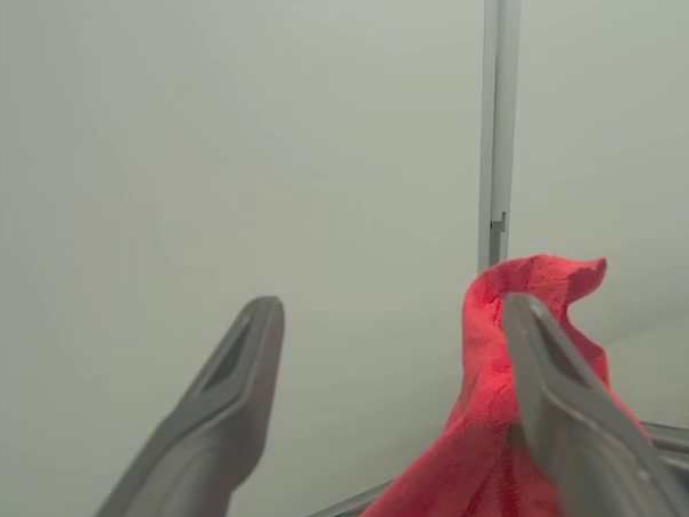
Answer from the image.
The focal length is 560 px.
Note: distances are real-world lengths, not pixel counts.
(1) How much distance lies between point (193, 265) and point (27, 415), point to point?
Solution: 0.237 m
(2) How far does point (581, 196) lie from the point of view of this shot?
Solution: 1.018 m
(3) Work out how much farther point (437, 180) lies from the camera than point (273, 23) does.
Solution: 0.177 m
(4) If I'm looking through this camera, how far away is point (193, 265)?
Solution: 0.689 m
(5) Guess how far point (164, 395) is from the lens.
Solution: 0.702 m
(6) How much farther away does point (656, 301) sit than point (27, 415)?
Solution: 0.583 m
